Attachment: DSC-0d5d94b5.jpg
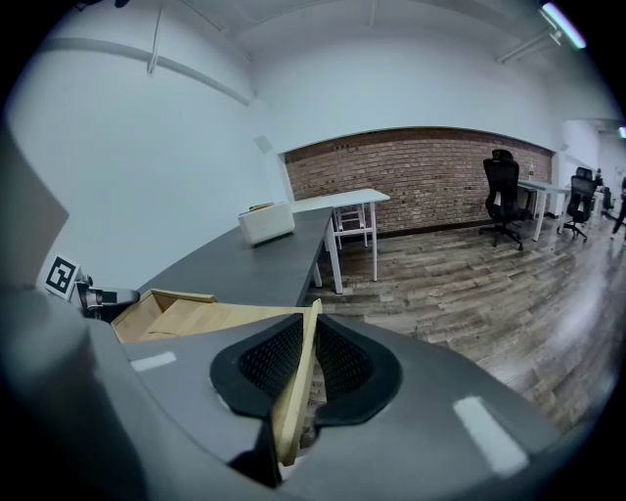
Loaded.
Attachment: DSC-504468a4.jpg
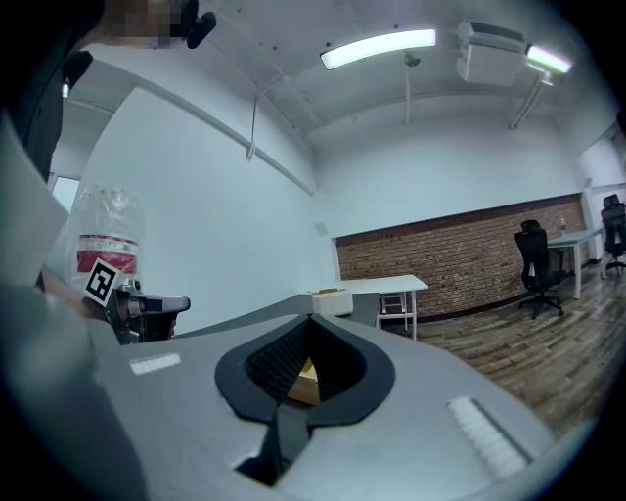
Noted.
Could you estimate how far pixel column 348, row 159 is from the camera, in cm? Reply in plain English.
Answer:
Pixel column 348, row 159 has a depth from the camera of 219.1 cm.
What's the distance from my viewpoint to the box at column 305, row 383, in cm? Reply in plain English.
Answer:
Relative to the camera, the box at column 305, row 383 sits at a depth of 22.3 cm.
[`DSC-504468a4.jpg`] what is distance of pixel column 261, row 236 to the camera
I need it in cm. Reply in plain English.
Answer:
Pixel column 261, row 236 has a depth from the camera of 117.6 cm.
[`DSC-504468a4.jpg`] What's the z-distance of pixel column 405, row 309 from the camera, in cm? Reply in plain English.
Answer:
The picture puts pixel column 405, row 309 at a depth of 110.6 cm.
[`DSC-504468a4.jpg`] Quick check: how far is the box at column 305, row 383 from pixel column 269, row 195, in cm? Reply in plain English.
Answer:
A straight line from the box at column 305, row 383 to pixel column 269, row 195 would be 141.1 cm long.
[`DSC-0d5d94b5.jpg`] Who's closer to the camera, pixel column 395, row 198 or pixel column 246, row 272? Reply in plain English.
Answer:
Between pixel column 395, row 198 and pixel column 246, row 272, the lens is nearest to pixel column 246, row 272.
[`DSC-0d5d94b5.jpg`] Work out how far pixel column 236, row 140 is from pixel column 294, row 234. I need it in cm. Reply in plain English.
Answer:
Measured in 3D, the distance from pixel column 236, row 140 to pixel column 294, row 234 is 132.8 cm.
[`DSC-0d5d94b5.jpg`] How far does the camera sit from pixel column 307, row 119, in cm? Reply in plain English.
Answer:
In camera coordinates, pixel column 307, row 119 has a depth of 144.7 cm.
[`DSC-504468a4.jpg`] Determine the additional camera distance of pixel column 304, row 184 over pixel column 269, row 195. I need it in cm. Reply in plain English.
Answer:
The depth of pixel column 304, row 184 minus the depth of pixel column 269, row 195 comes out to 60.8 cm.
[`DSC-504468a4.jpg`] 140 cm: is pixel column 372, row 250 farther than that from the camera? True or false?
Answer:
true
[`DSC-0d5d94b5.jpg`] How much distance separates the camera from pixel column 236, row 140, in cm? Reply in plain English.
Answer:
From the lens, pixel column 236, row 140 is about 116.7 cm away.
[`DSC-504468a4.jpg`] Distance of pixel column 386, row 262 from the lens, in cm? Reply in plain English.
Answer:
The z-distance from the camera to pixel column 386, row 262 is 198.4 cm.
